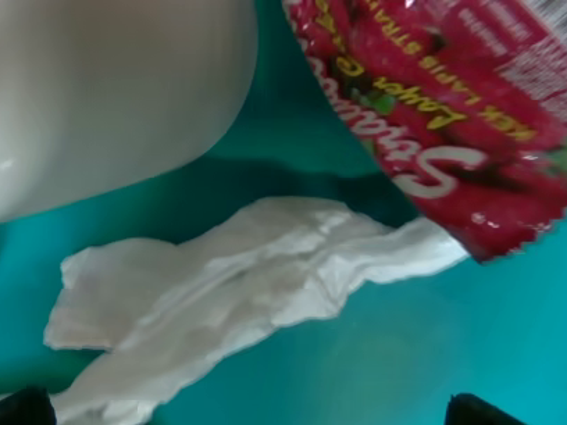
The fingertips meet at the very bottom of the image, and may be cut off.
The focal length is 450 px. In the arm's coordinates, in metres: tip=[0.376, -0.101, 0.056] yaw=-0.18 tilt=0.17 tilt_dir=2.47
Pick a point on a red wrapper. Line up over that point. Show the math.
Red wrapper: at (500, 96)
Going straight down, the gripper lands at: (269, 313)
Gap right in the picture ~ 0.045 m
Gap up in the picture ~ 0.063 m
Picture right, in the arm's axes = (cos(yaw), sin(yaw)) = (cos(-0.18), sin(-0.18)) = (0.984, -0.179)
Picture up, in the arm's axes = (-sin(yaw), cos(yaw)) = (0.179, 0.984)
Move = gap right * picture right + gap up * picture up = 0.045 * (0.984, -0.179) + 0.063 * (0.179, 0.984) = (0.056, 0.054) m
New position = tip + move = (0.376, -0.101) + (0.056, 0.054) = (0.432, -0.047) m
Distance to move = sqrt(0.056**2 + 0.054**2) = 0.078 m
Lined up before moving (within 0.02 m)? 0.078 >= 0.02, so no
